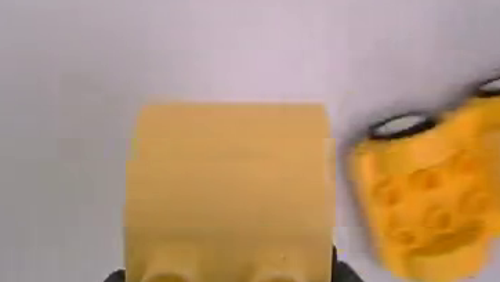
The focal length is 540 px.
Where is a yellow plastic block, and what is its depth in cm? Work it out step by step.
Location: (231, 196)
Endpoints: (126, 257), (331, 262)
Span in the image = √((331 − 126)² + (262 − 257)²) = 205 px
Physical span ≈ 3.1 cm
Depth = focal length × physical span ÷ span in the image = 540 × 3.1 ÷ 205 = 8.2 cm
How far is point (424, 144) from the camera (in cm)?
18.7
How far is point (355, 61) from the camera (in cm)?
21.3
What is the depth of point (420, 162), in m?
0.186
